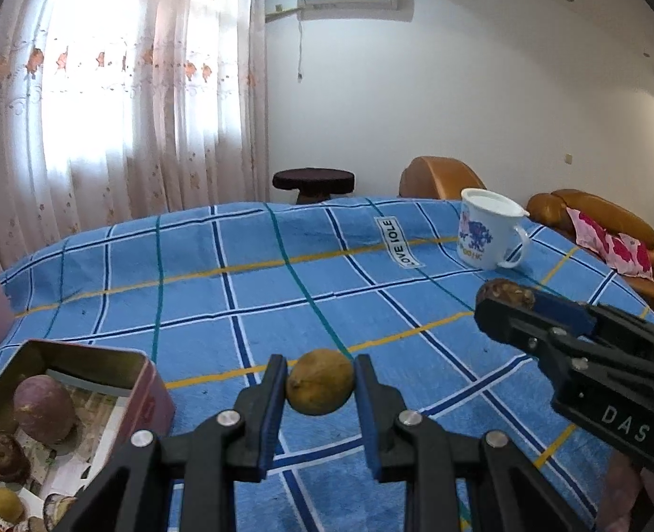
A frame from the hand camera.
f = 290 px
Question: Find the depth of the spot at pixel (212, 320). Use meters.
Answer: 0.254 m

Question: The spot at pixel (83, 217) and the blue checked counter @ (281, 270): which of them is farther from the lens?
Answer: The spot at pixel (83, 217)

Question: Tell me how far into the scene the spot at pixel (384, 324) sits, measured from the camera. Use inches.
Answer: 10.2 in

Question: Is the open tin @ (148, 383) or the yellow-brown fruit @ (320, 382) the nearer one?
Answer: The yellow-brown fruit

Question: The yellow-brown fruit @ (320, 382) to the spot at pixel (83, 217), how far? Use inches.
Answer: 49.4 in

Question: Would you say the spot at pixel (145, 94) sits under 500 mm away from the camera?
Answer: No

